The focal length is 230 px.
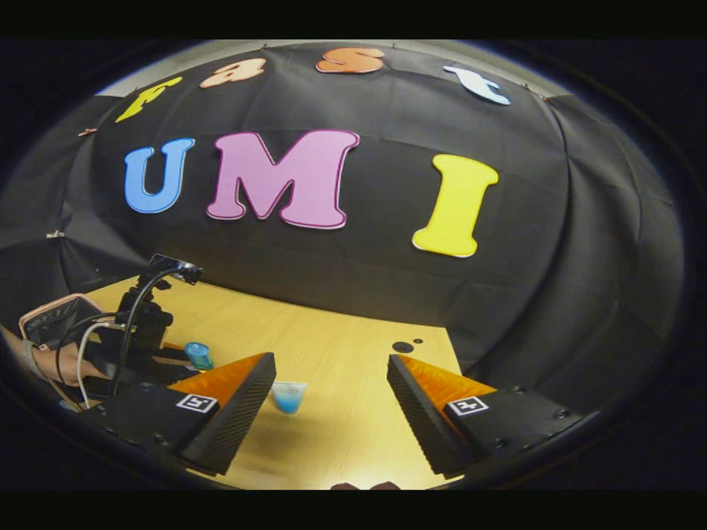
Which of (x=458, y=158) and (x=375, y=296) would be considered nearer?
(x=458, y=158)

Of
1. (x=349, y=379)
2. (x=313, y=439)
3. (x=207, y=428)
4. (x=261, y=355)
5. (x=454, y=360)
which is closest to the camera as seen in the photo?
(x=207, y=428)

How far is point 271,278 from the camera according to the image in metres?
0.600

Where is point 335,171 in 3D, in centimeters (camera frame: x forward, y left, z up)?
(46.5, 3.5, 24.2)

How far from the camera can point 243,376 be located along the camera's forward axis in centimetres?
9.6

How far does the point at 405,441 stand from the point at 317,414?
0.541ft

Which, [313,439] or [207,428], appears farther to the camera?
[313,439]

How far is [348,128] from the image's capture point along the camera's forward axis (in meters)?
0.421

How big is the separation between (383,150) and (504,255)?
0.440 m

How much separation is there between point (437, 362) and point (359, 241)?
39.0 cm

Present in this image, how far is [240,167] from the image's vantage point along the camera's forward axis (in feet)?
1.506

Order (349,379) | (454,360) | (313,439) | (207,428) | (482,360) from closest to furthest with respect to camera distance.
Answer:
1. (207,428)
2. (313,439)
3. (349,379)
4. (454,360)
5. (482,360)

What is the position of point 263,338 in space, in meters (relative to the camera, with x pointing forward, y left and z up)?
(0.468, 0.210, -0.196)

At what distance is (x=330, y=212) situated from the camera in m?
0.507

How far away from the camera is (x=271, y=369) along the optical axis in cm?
12.9

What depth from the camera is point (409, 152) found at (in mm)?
437

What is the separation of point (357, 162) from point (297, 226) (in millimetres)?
229

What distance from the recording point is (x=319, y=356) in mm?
444

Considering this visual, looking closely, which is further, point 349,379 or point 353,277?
point 353,277

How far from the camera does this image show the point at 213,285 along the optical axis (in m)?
0.670

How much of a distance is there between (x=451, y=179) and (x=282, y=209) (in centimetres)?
41.8

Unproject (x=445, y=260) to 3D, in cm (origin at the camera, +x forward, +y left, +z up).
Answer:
(53.4, -23.5, 1.6)

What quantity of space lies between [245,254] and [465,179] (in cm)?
62.1
